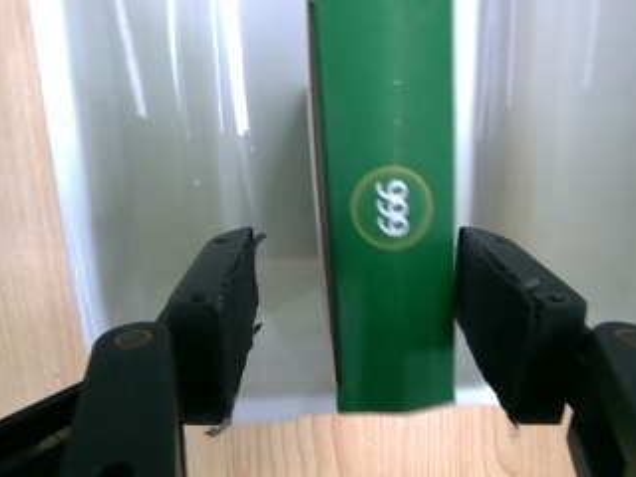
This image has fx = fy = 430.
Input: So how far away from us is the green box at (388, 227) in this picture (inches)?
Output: roughly 3.7 inches
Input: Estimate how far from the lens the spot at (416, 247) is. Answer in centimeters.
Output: roughly 9.6 centimeters
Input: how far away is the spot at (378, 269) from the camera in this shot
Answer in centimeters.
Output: roughly 9.7 centimeters
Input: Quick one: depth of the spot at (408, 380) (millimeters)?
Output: roughly 102 millimeters
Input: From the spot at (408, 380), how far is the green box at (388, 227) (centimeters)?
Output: roughly 3.7 centimeters
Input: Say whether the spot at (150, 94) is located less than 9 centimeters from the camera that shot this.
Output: no
